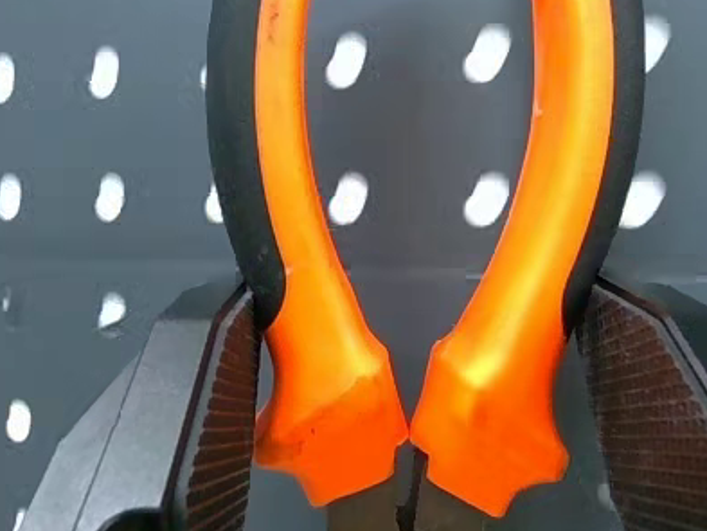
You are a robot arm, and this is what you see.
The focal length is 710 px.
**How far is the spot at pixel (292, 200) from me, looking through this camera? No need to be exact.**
3 inches

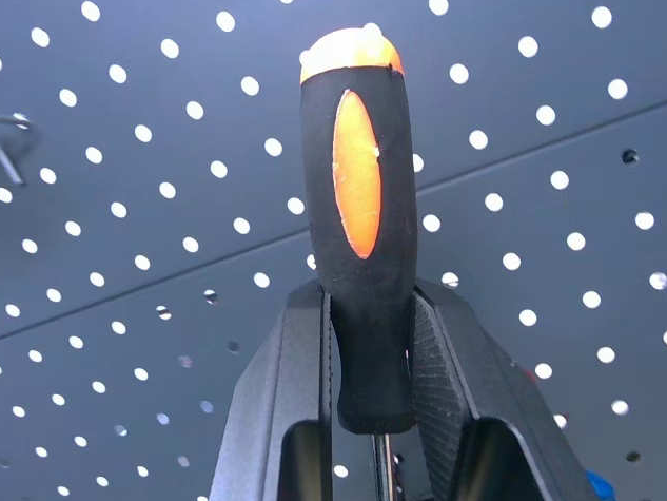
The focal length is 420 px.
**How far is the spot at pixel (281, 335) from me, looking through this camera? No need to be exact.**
3 inches

